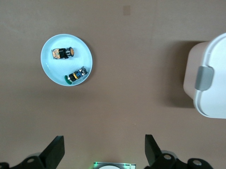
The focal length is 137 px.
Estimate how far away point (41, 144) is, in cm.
60.7
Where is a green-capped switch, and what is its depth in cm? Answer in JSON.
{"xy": [76, 76], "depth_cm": 47.6}
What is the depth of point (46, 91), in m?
0.54
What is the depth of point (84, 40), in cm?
48.1
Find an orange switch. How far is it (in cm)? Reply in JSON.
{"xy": [63, 53], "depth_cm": 46.5}
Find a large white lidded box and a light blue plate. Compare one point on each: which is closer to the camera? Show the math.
Large white lidded box: at (208, 81), depth ~ 35.5 cm
Light blue plate: at (83, 52), depth ~ 48.9 cm
Depths: 35.5 < 48.9
Closer: large white lidded box
